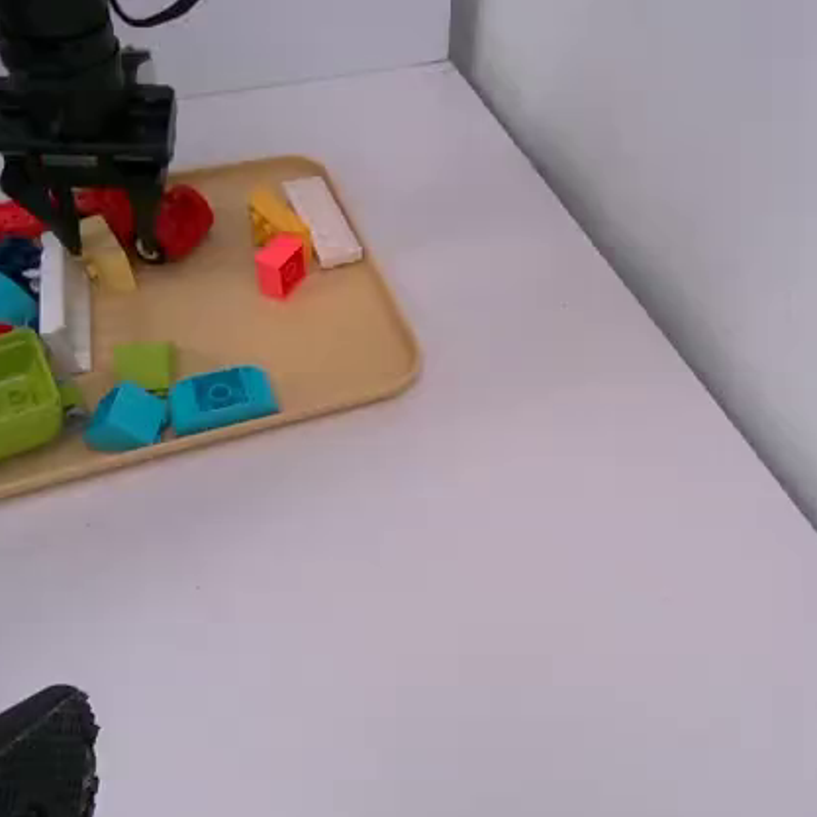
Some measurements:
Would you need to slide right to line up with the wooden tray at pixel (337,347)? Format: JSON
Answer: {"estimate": false}
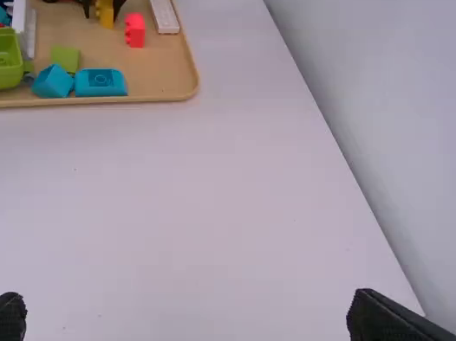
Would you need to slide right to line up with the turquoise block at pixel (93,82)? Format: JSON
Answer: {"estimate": false}
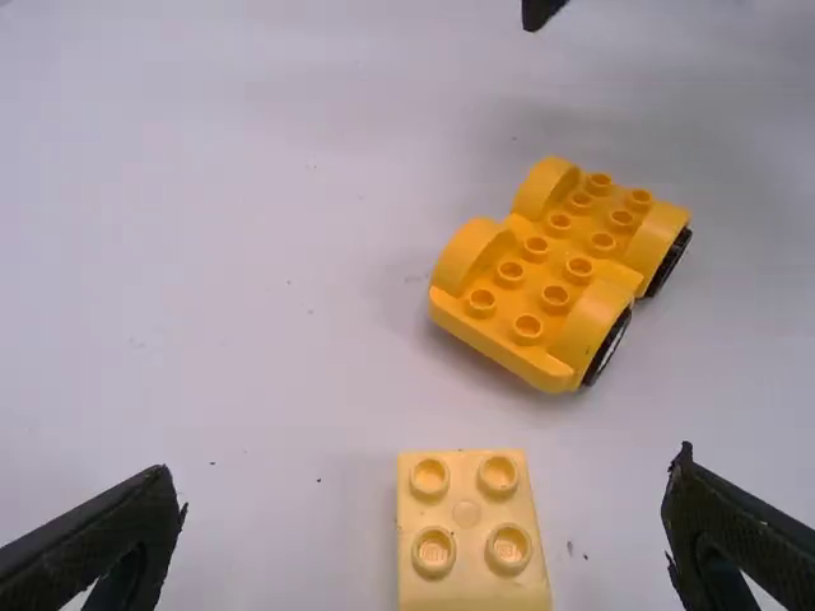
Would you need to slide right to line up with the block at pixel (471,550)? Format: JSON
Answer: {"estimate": true}
